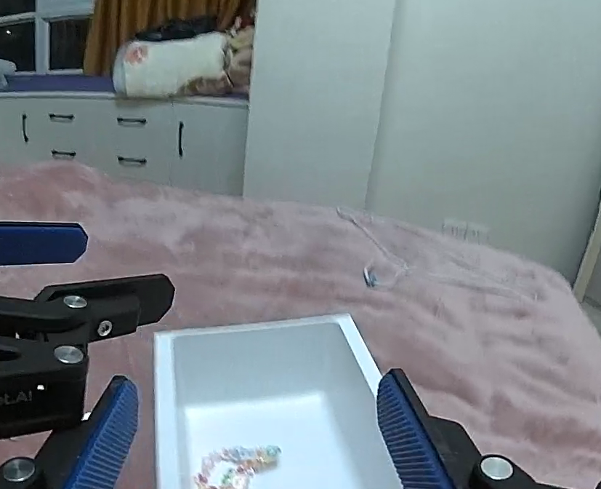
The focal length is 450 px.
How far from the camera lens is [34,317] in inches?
3.92

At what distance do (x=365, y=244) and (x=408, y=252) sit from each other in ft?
0.245

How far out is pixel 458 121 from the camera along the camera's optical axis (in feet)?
4.141

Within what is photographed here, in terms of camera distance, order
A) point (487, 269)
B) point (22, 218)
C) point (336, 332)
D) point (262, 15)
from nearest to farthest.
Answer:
point (336, 332), point (22, 218), point (487, 269), point (262, 15)

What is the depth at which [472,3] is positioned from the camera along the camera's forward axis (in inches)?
43.33

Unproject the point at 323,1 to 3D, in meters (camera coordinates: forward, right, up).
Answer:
(1.109, 0.075, 0.673)

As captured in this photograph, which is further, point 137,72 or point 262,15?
point 137,72

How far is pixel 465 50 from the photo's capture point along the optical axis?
1.165 metres

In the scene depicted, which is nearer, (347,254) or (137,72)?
(347,254)

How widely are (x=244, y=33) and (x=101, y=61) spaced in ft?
3.078

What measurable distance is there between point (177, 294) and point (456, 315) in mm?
386

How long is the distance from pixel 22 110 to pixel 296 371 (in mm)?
1898

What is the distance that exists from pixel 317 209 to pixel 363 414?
527 mm

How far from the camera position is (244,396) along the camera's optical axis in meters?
0.436

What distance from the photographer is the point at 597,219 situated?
128.1 cm

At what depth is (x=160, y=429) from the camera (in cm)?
28.9

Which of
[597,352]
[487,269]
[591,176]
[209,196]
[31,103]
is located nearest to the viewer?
[597,352]

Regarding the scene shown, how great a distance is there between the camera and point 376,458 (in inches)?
12.95

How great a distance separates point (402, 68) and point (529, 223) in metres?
0.669

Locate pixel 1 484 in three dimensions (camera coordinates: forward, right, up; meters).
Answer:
(0.061, -0.055, -0.045)

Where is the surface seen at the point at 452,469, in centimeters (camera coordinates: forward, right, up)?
(8.0, 3.2, -4.5)

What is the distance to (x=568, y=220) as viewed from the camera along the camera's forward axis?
1.358m

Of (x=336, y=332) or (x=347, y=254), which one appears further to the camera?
(x=347, y=254)
